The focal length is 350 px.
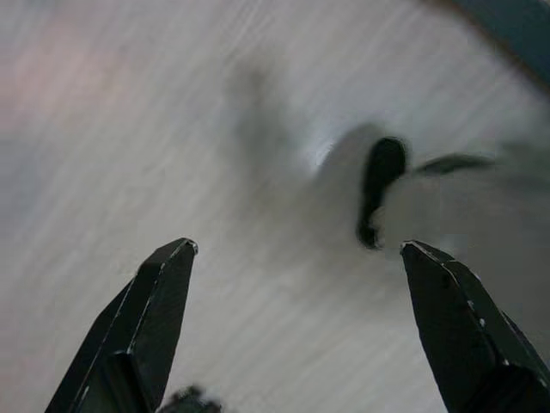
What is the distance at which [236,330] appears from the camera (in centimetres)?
63.4

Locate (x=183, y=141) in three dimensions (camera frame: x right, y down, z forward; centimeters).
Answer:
(-15.4, -10.4, 57.1)

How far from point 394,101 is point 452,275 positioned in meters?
0.52

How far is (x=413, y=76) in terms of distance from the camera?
0.53m

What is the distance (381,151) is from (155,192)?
37.8 cm

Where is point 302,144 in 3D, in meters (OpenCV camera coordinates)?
(0.040, -0.099, 0.564)

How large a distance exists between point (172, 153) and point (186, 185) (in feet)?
0.18

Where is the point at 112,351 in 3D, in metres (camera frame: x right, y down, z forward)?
(-0.032, 0.028, 0.066)

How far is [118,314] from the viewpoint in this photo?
0.07 metres

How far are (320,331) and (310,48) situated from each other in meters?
0.48

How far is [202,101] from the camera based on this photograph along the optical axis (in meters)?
0.56

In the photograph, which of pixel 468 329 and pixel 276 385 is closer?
pixel 468 329

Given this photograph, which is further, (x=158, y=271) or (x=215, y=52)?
(x=215, y=52)

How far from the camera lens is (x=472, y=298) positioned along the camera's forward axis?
77 mm

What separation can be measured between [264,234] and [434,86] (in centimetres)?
35.5

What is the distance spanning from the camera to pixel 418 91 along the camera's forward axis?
540 millimetres

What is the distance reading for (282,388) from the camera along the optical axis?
25.94 inches

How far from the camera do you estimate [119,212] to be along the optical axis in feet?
1.97

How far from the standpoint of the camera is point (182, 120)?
1.851 ft

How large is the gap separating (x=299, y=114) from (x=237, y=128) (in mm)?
101

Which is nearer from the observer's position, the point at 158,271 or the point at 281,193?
the point at 158,271
